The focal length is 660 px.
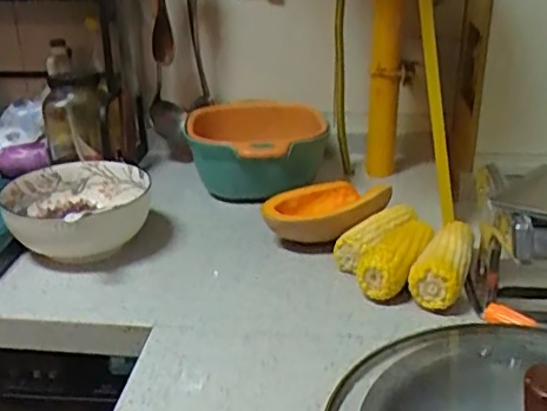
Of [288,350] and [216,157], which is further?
[216,157]

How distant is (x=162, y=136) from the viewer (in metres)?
1.38

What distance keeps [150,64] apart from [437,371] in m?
0.95

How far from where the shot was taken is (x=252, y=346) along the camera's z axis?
0.76 meters

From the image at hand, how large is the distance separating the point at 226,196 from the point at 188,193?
0.25 metres

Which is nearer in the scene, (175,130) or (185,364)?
(185,364)

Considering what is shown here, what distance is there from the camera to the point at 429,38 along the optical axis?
1.12m

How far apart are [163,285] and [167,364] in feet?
0.58

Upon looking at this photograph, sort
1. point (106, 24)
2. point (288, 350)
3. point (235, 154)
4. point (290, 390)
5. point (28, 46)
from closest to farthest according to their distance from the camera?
point (290, 390) < point (288, 350) < point (235, 154) < point (106, 24) < point (28, 46)

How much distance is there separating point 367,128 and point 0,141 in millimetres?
783

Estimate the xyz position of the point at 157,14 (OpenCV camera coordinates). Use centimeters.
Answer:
(-22.6, -37.0, 128.7)

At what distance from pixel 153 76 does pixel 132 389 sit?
824mm

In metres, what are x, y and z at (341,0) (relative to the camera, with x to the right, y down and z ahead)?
(0.146, -0.442, 1.433)

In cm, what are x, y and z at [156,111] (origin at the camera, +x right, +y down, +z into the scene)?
(-24.7, -19.7, 139.1)

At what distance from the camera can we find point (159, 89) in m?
1.37

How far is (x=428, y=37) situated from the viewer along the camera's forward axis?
112.0cm

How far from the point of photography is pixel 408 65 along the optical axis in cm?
133.1

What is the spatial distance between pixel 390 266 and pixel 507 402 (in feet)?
0.74

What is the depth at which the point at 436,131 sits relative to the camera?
1.26 m

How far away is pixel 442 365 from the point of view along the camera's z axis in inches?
23.94

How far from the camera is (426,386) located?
1.961 ft

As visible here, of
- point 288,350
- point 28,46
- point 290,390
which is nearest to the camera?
point 290,390
